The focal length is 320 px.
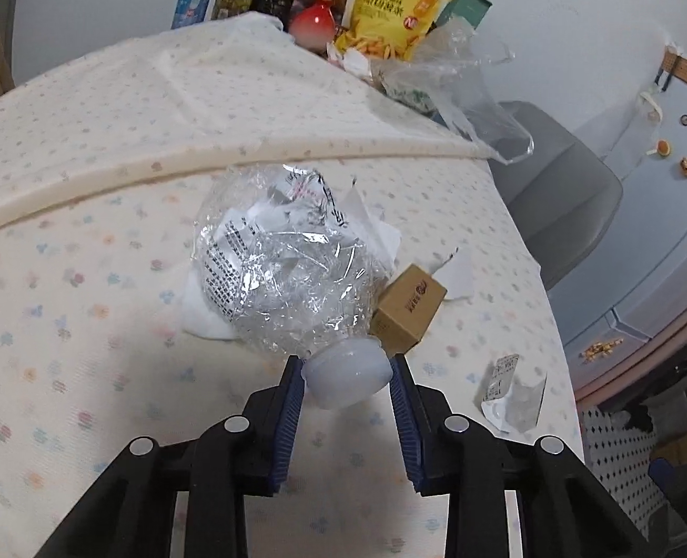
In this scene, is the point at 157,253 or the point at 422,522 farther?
the point at 157,253

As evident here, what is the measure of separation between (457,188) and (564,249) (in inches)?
14.15

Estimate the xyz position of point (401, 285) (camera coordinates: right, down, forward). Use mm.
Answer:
(29, 3, 161)

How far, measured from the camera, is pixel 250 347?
5.66 inches

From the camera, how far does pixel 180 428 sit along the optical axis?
108 millimetres

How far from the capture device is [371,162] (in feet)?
1.02

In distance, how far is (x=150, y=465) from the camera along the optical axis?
55mm

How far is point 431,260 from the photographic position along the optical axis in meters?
0.24

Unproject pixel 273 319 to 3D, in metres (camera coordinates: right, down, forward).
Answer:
(-0.027, 0.015, 0.120)

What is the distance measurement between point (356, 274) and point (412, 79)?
1.110 feet

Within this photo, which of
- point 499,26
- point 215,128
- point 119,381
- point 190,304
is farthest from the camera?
point 499,26

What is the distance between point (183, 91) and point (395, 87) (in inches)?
10.56

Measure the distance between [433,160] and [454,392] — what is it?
320 mm

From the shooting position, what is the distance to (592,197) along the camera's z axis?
52.4cm

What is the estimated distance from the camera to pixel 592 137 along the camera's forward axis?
0.83m

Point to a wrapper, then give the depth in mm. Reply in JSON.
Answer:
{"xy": [511, 391], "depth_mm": 187}

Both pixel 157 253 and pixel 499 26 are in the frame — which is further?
pixel 499 26

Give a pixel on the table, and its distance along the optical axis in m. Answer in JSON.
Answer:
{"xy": [81, 240], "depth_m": 0.136}

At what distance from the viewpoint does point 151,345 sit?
0.407ft

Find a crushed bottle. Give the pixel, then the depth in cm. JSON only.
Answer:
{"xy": [281, 272], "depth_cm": 12.2}

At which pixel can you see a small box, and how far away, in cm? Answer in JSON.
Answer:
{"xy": [408, 308], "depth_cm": 15.3}
